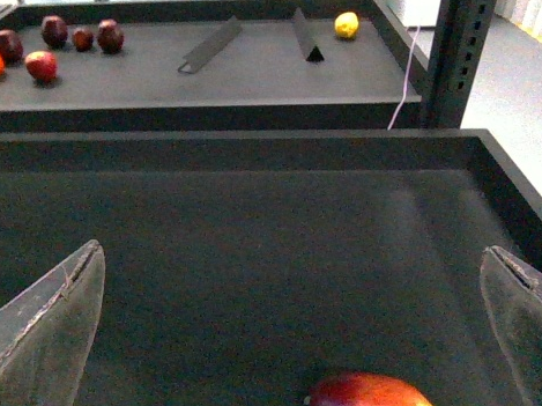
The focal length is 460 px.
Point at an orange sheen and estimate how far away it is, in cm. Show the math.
Pixel: (372, 404)
Endpoints: (309, 401), (429, 401)
Size in pixels = 429 - 309 = 120 px
Real size: about 11.7 cm
Depth = focal length * real size / size in pixels = 460 * 11.7 / 120 = 44.9 cm
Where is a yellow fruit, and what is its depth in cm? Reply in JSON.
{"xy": [347, 24], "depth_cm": 131.1}
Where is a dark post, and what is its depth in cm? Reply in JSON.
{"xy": [468, 4], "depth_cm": 69.0}
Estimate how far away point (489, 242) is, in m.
0.672
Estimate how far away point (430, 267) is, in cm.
63.4
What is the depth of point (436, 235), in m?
0.688
